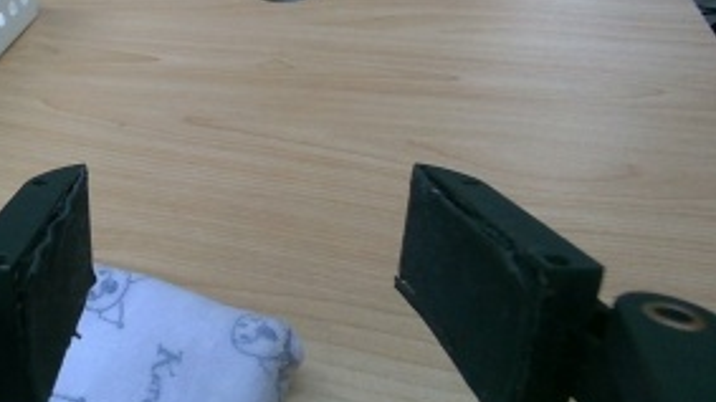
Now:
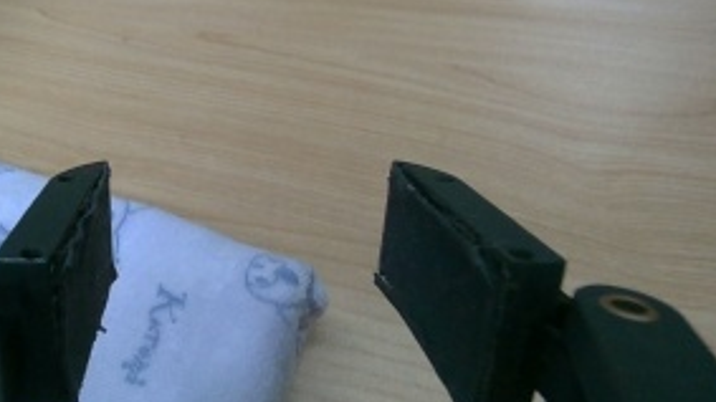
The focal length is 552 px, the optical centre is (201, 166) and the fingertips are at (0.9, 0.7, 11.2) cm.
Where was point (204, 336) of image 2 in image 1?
[198, 387]
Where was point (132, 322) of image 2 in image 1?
[136, 378]
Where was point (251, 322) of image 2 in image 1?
[237, 373]
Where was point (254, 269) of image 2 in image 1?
[239, 327]
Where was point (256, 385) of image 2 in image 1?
out of view
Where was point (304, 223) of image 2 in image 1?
[283, 286]
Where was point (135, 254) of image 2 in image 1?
[138, 319]
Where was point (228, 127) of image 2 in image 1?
[215, 202]
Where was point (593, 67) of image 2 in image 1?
[527, 139]
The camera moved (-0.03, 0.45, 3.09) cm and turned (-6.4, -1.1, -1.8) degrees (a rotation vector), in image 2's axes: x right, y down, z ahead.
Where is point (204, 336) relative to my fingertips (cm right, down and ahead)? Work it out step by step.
Same point in image 1: (198, 387)
Lens distortion: small, but the shift is too small to rely on once the turn is undone
Depth ≈ 13.9 cm
Right of the camera = (x - centre x) * depth / focal length = (204 - 201) * 13.9 / 552 = 0.1 cm
Down from the camera = (y - centre y) * depth / focal length = (336 - 166) * 13.9 / 552 = 4.3 cm
Offset = (right, down, depth) - fingertips = (0.1, 4.3, 13.9) - (0.9, 0.7, 11.2) = (-0.8, 3.6, 2.7) cm
If I closed now, would that point be between the fingertips? no
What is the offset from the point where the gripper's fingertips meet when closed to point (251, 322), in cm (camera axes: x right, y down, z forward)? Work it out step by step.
Same point in image 1: (237, 373)
Lens distortion: small, but the shift is too small to rely on once the turn is undone
Depth ≈ 13.7 cm
Right of the camera = (x - centre x) * depth / focal length = (251 - 201) * 13.7 / 552 = 1.2 cm
Down from the camera = (y - centre y) * depth / focal length = (322 - 166) * 13.7 / 552 = 3.9 cm
Offset = (right, down, depth) - fingertips = (1.2, 3.9, 13.7) - (0.9, 0.7, 11.2) = (0.3, 3.2, 2.5) cm
If I closed now, would that point be between the fingertips? no
